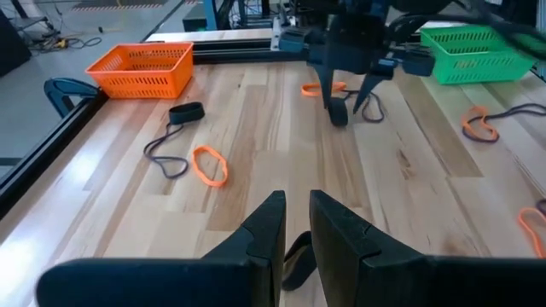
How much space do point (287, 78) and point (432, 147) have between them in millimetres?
262

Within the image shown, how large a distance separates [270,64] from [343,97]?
0.581ft

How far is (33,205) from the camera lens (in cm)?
31.7

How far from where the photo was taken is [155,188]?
1.067ft

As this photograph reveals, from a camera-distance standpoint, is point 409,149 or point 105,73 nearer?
point 409,149

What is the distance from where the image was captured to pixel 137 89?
45.7 cm

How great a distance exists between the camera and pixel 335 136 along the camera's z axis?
0.373 m

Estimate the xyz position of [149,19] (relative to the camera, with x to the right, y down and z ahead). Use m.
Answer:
(-1.618, -1.769, 3.547)

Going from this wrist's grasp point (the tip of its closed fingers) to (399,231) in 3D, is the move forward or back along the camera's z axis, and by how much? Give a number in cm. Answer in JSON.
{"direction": "forward", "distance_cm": 15.6}

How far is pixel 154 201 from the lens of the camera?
0.311 m

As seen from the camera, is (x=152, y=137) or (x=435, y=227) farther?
(x=152, y=137)

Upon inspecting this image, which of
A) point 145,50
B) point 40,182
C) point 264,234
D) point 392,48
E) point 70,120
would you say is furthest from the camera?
point 145,50

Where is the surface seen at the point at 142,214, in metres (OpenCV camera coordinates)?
(-0.144, 0.064, 0.299)

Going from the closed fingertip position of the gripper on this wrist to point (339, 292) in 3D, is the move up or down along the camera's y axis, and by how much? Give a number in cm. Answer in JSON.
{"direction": "down", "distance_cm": 1.7}

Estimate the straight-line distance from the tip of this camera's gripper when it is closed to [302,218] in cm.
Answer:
18.0

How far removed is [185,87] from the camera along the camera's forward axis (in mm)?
497

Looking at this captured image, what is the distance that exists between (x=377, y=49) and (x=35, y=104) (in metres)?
2.872

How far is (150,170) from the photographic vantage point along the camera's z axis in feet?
1.139

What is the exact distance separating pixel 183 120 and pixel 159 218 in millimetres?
166

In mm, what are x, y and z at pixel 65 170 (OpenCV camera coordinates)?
(-273, 20, 357)

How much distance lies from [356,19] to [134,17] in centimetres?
422.3

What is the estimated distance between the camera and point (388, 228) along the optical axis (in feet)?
0.882

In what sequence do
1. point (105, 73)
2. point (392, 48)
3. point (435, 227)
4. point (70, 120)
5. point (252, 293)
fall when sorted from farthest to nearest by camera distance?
point (105, 73) > point (70, 120) > point (392, 48) > point (435, 227) > point (252, 293)

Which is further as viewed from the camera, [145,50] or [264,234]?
[145,50]

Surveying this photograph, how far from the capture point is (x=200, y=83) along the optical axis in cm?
50.2

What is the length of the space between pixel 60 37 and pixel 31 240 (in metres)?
4.090

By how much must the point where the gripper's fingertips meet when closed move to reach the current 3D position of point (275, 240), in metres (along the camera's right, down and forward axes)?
(-0.010, 0.001, -0.044)
